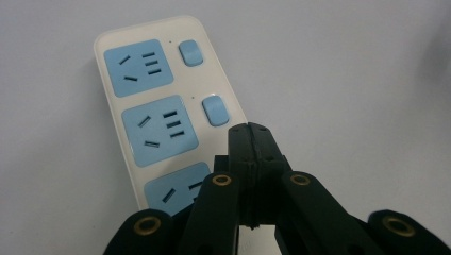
<question>Does the socket at column 162, row 136 measure less than 72 mm from side to side? Write 1 for yes and 0 for no.</question>
<answer>1</answer>
<question>Give me the range from the camera to the socket at column 162, row 136.</question>
<answer>127 mm.</answer>
